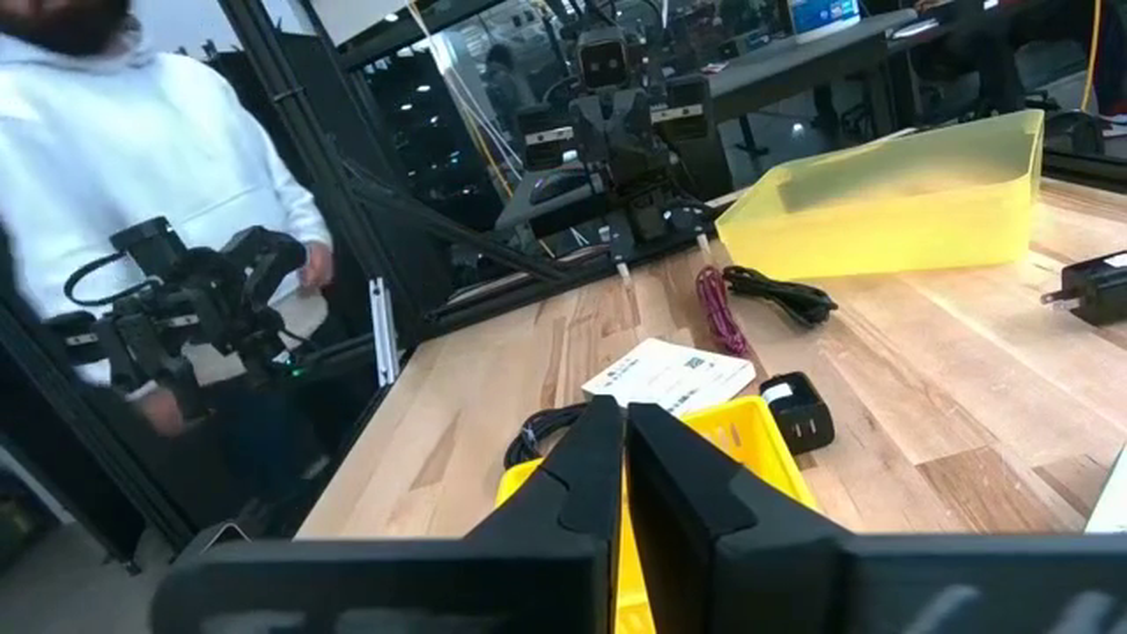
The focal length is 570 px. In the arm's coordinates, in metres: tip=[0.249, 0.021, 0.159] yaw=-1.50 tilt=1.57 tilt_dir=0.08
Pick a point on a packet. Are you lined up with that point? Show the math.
Packet: pixel (670, 374)
Where the gripper would land if lowered straight down: below the picture
Offset right in the picture ≈ 0.006 m
Offset up in the picture ≈ 0.329 m
Picture right, in the arm's axes = (cos(yaw), sin(yaw)) = (cos(-1.50), sin(-1.50)) = (0.071, -0.997)
Picture up, in the arm's axes = (-sin(yaw), cos(yaw)) = (0.997, 0.071)
Move = offset right * picture right + offset up * picture up = 0.006 * (0.071, -0.997) + 0.329 * (0.997, 0.071) = (0.328, 0.017) m
New position = tip + move = (0.249, 0.021) + (0.328, 0.017) = (0.577, 0.038) m
Length of the move = sqrt(0.328^2 + 0.017^2) = 0.328 m
Lined up (within 0.02 m)? 0.328 >= 0.02, so no
